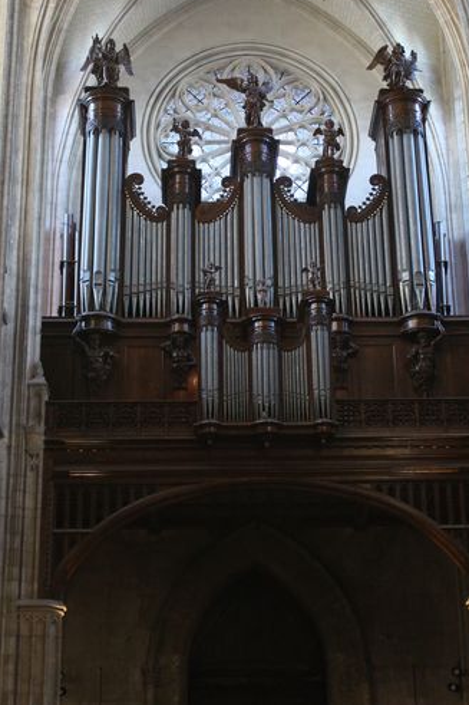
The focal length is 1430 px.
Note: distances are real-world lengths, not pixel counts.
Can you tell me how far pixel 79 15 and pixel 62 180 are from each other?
2661mm

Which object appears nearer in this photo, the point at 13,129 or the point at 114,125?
the point at 13,129

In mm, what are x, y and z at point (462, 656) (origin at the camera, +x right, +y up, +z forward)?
(3219, -4289, 20296)

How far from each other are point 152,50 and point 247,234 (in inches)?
233

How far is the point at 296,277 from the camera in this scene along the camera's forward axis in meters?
19.6

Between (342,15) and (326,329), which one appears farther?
(342,15)

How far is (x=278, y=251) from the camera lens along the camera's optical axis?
19818 millimetres

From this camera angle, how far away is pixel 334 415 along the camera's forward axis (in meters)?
17.8

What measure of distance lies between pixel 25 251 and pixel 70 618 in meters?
5.70

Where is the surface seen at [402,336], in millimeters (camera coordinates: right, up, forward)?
(2243, 211, 19116)

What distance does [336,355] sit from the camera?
62.1ft

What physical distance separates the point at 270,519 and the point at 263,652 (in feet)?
6.60

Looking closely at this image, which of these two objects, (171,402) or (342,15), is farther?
(342,15)

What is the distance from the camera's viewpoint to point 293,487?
1788 cm

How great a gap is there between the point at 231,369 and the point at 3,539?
3557mm

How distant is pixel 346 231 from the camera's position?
19.9 m

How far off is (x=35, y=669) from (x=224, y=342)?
4691mm

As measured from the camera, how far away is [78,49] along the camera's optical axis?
22765mm

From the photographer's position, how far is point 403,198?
789 inches

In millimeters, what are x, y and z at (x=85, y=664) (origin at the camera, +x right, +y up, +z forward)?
(-2114, -4412, 20521)

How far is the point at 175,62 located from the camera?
79.7 ft
